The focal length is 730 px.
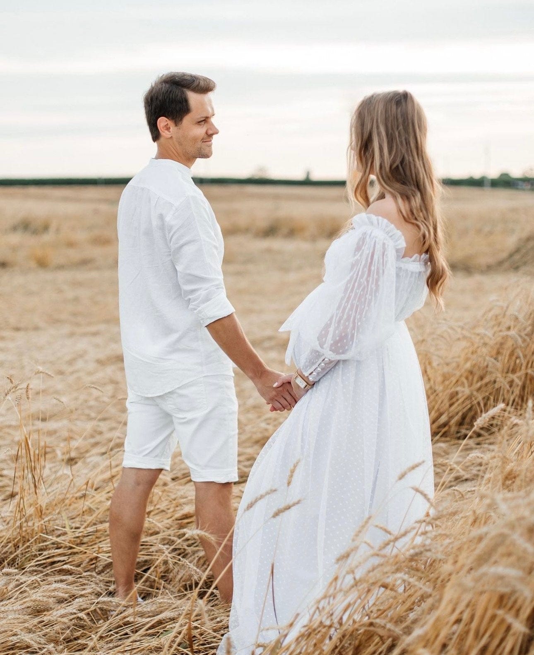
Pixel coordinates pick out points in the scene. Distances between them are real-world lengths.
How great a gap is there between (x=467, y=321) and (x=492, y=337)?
1.11 meters

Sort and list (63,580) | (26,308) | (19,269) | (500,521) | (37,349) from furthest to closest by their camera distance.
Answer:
(19,269) > (26,308) > (37,349) > (63,580) > (500,521)

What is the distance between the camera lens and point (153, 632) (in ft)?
7.71

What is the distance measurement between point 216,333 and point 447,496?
1.33 m

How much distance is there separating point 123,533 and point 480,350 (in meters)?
2.47

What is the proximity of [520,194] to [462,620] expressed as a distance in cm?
5583

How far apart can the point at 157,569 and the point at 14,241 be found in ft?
47.4

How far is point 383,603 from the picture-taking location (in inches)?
68.6

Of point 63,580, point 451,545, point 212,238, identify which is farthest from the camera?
point 63,580

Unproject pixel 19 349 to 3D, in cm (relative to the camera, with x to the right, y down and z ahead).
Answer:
(-248, 22, 734)

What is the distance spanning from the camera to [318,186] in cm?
6331

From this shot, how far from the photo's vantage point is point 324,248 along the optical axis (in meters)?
16.7

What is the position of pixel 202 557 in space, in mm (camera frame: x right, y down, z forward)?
(-257, 918, 2924)

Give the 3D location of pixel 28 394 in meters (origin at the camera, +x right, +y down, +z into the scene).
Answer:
(-0.85, 0.24, 2.60)

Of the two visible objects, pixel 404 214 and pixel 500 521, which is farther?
pixel 404 214

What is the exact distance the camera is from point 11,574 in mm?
2658

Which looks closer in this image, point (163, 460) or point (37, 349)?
point (163, 460)

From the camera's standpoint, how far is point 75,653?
215 cm

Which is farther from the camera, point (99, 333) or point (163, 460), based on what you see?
point (99, 333)

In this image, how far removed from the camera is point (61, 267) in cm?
1429

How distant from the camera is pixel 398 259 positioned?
79.0 inches

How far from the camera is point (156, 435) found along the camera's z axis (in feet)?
8.07

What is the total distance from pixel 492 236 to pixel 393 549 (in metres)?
13.7
